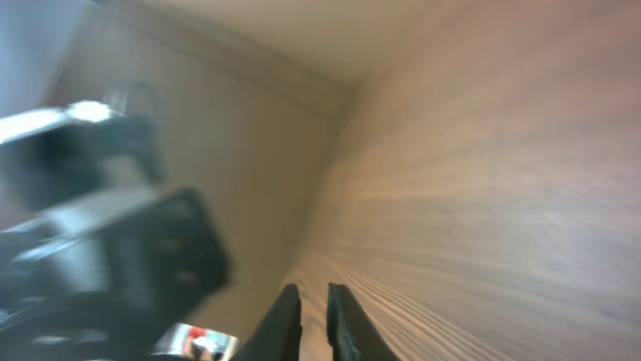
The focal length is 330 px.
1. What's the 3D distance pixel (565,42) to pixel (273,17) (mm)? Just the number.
662
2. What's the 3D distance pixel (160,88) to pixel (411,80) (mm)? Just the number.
661
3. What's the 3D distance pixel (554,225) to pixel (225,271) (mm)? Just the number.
234
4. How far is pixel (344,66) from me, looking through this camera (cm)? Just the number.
88.3
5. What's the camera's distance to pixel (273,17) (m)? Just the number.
0.792
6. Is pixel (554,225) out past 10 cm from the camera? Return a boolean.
True
